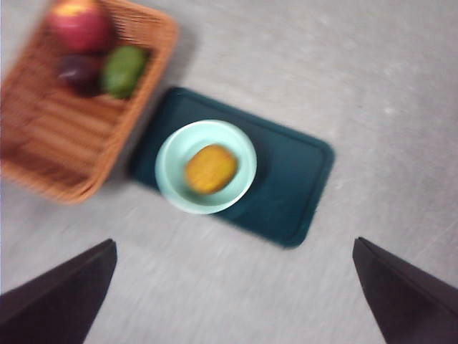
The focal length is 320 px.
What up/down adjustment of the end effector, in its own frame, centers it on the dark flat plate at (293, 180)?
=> 4.1 inches down.
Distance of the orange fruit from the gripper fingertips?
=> 11.6 inches.
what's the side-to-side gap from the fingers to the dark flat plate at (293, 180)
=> 3.2 inches right.
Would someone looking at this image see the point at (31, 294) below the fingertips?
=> Yes.
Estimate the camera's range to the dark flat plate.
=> 17.8 inches.
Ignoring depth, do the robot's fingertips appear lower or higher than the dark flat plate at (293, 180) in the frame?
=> Lower.
